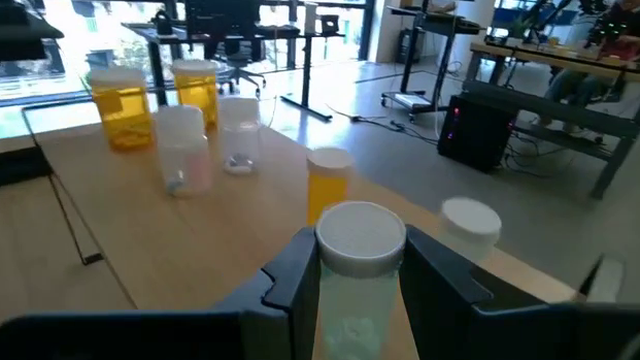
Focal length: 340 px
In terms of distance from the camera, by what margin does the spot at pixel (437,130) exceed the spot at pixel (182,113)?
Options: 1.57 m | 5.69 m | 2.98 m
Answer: 2.98 m
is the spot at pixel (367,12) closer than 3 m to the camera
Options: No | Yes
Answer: No
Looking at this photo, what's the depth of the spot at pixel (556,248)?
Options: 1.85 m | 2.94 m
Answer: 1.85 m
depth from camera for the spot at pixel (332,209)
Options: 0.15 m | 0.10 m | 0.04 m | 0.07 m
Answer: 0.10 m
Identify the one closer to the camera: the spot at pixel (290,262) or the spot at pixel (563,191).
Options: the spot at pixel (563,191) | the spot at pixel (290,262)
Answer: the spot at pixel (290,262)
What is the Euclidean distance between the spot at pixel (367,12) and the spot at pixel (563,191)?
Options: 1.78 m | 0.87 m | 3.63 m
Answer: 3.63 m
